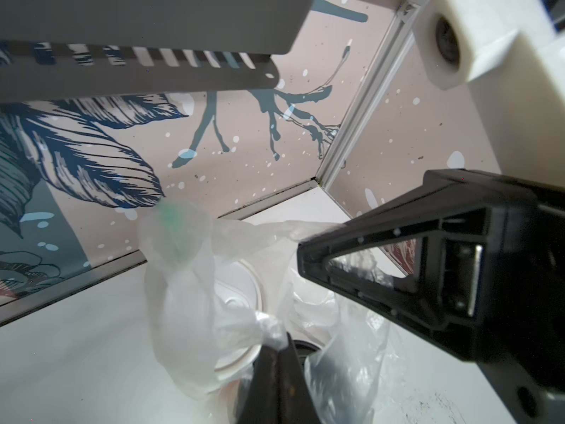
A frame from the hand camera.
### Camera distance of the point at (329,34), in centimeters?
38.4

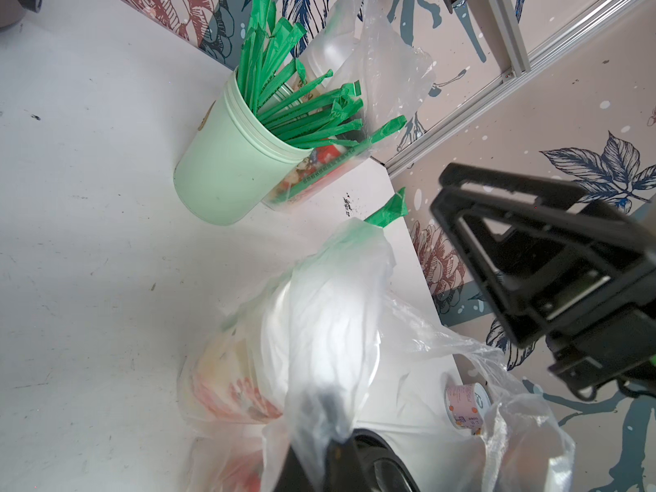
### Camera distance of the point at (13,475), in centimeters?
17.4

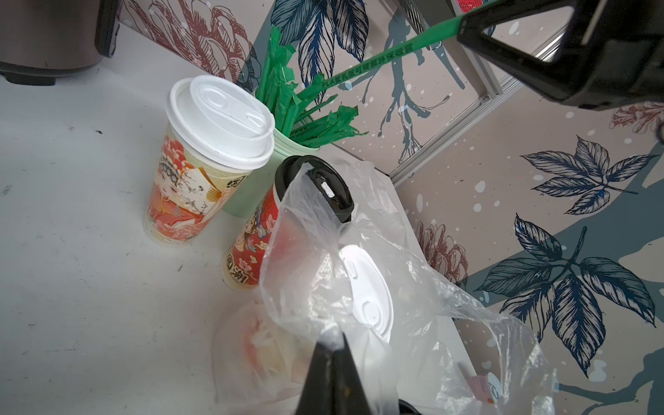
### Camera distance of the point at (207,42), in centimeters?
51.1

